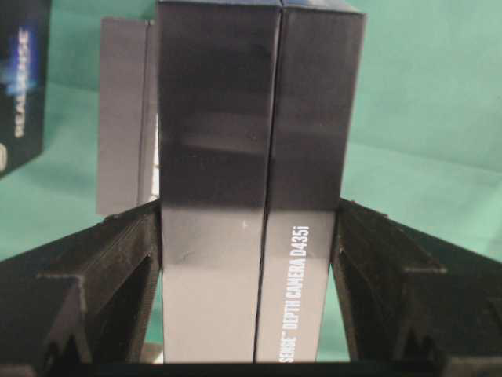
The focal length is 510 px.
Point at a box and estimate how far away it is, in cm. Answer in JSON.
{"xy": [321, 31], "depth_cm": 11.8}
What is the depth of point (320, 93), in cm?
12.5
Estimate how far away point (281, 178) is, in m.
0.14
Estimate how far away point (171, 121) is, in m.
0.13
